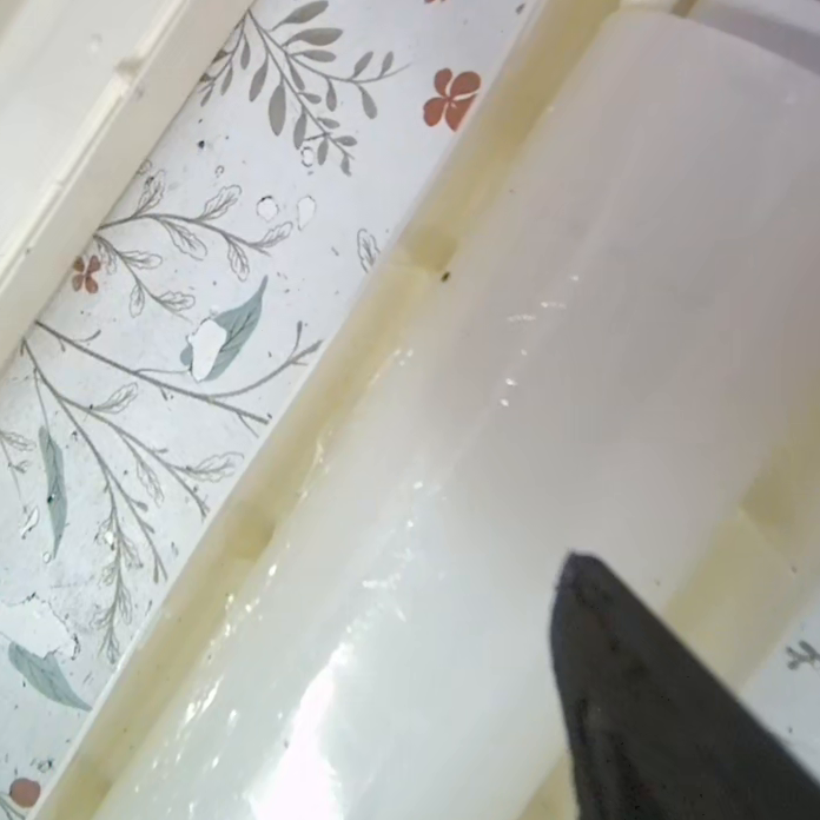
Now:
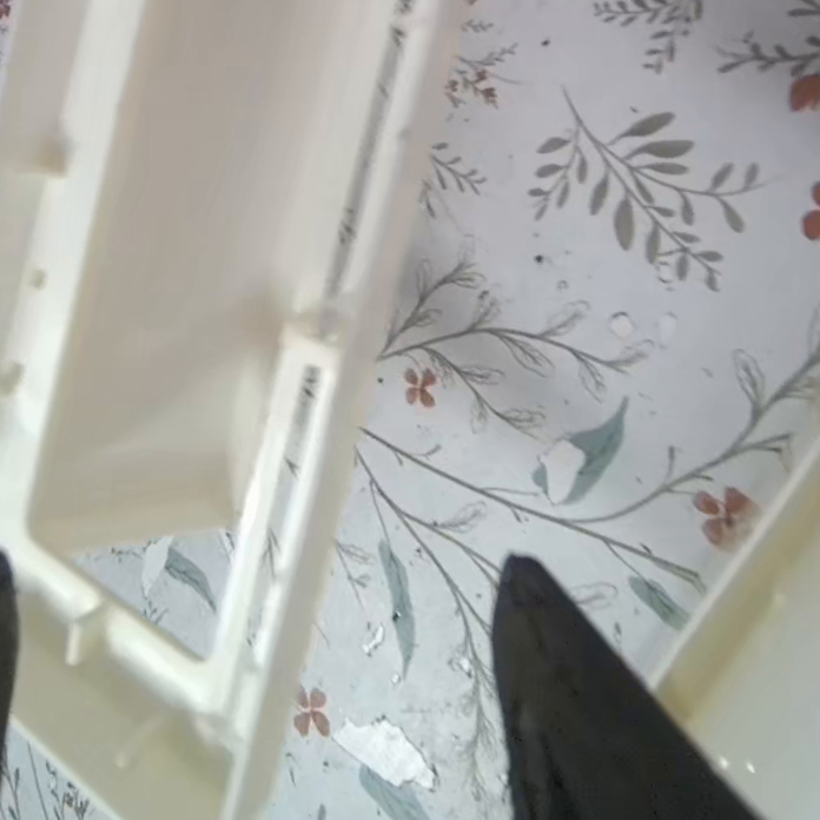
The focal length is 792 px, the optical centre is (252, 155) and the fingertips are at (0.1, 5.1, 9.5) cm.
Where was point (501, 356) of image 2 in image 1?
[160, 241]
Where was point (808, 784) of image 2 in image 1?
[313, 609]
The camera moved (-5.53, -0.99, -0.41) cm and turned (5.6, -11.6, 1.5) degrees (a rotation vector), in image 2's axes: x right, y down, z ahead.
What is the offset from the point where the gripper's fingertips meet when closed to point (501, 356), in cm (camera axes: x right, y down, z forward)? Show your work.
Same point in image 1: (160, 241)
Lens distortion: small
Without the rotation = (160, 241) rotated by (-5.6, 11.6, -1.5) degrees = (324, 321)
Shift in x = 324 − 501 = -177 px
Pixels from centre = 324 − 252 = 72 px
Depth = (focal length × move right − pixels from centre × move ahead) / shift = (792 × (-5.53) − 72 × (-0.41)) / (-177) = (-4379.76 − (-29.52)) / (-177) = -4350.24 / (-177) = 24.6 cm
Right of the camera ≈ 7.7 cm
Down from the camera ≈ 5.8 cm
From the fingertips = (right, down, depth) − fingertips = (7.7, 5.8, 24.6) − (0.1, 5.1, 9.5) = (7.6, 0.7, 15.1) cm
Between the fingers? no
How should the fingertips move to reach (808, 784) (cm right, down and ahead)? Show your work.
Same point in image 1: (313, 609)
Lens distortion: small
Without the rotation = (313, 609) rotated by (-5.6, 11.6, -1.5) degrees = (504, 736)
Shift in x = 504 − 808 = -304 px
Pixels from centre = 504 − 252 = 252 px
Depth = (focal length × move right − pixels from centre × move ahead) / shift = (792 × (-5.53) − 252 × (-0.41)) / (-304) = (-4379.76 − (-103.32)) / (-304) = -4276.44 / (-304) = 14.1 cm
Right of the camera ≈ 9.9 cm
Down from the camera ≈ 10.5 cm
From the fingertips = (right, down, depth) − fingertips = (9.9, 10.5, 14.1) − (0.1, 5.1, 9.5) = (9.8, 5.4, 4.6) cm
Between the fingers? no
